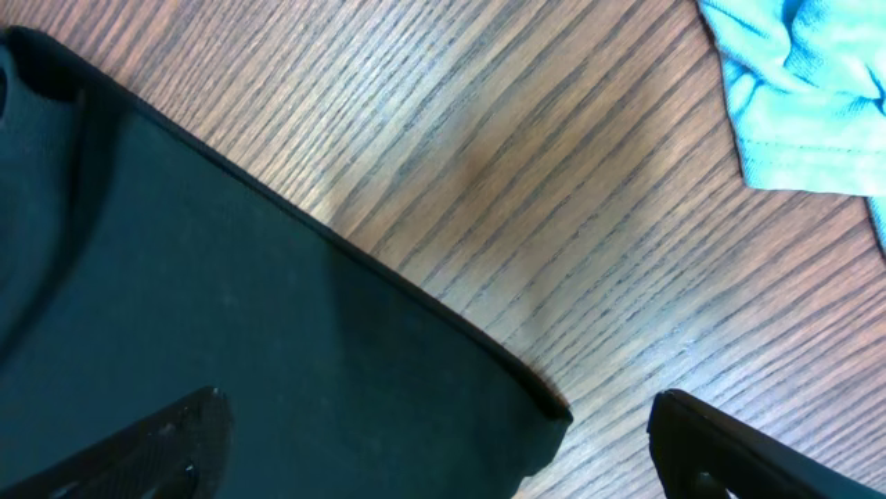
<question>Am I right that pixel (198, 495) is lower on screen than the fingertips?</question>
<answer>yes</answer>
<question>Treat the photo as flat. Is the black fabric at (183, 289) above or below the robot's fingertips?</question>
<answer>above</answer>
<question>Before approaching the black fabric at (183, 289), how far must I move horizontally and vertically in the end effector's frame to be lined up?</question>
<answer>10.8 centimetres to the left, then 2.3 centimetres down</answer>
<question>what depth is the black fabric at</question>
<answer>18.8 centimetres</answer>
